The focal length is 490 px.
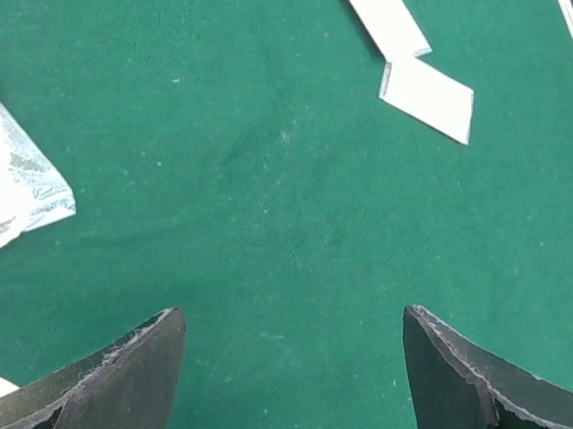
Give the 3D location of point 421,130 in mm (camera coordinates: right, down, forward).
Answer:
(88, -55, 318)

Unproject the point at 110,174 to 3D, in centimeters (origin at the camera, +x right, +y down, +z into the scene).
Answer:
(-8.1, -1.8, 23.3)

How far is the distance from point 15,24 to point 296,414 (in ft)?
0.736

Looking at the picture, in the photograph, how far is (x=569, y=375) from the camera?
0.991 feet

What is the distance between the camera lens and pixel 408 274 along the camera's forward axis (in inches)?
10.97

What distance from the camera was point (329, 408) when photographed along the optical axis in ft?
0.775

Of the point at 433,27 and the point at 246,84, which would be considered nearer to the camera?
the point at 246,84

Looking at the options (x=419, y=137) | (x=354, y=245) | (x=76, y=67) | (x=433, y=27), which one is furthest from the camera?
(x=433, y=27)

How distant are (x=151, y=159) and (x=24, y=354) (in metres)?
0.101

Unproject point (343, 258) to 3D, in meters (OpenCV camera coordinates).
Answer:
(0.031, 0.024, 0.266)

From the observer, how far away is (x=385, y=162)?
0.978ft

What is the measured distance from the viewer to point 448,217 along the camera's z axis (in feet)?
0.997

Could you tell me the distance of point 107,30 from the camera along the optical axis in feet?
0.836

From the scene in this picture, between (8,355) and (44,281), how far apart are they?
0.031 metres

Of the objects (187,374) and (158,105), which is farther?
(158,105)

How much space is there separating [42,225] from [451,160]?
241 mm

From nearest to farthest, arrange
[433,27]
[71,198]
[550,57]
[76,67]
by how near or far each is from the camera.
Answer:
[71,198], [76,67], [433,27], [550,57]

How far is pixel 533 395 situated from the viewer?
7.8 centimetres

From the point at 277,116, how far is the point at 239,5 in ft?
0.235

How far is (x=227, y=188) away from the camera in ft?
0.830

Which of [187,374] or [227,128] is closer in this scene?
[187,374]

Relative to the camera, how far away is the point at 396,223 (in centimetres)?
28.7

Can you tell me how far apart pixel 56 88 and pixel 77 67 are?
0.015 m
